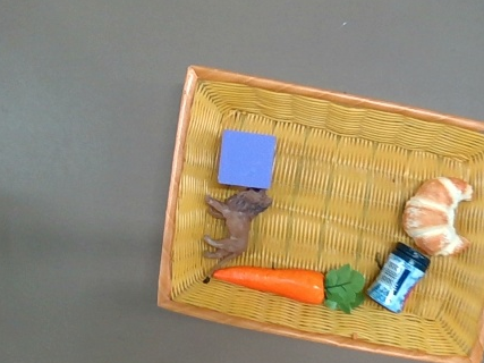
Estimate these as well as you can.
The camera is 563 mm above the tabletop.
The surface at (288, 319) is 44 mm above the tabletop.
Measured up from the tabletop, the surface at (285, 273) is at 16 mm.
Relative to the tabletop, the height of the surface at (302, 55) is 0 mm.
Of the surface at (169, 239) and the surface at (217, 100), the surface at (169, 239) is higher.
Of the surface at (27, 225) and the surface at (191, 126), the surface at (27, 225) is lower.
